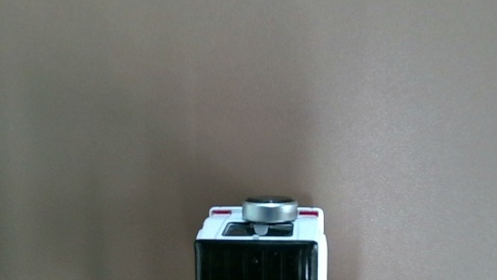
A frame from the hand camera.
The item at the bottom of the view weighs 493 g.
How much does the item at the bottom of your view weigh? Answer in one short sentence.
It weighs 493 g.
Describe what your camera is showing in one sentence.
A white and black device with a round silver piece on top sits at the bottom of the view, in front of a plain, softly shaded greyish-brown surface.
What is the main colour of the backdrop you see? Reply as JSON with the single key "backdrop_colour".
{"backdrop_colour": "greyish brown"}
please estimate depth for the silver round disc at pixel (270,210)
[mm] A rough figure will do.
138
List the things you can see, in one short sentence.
I can see a white and black device with small red marks, a round silver piece on it, and a plain greyish-brown surface.
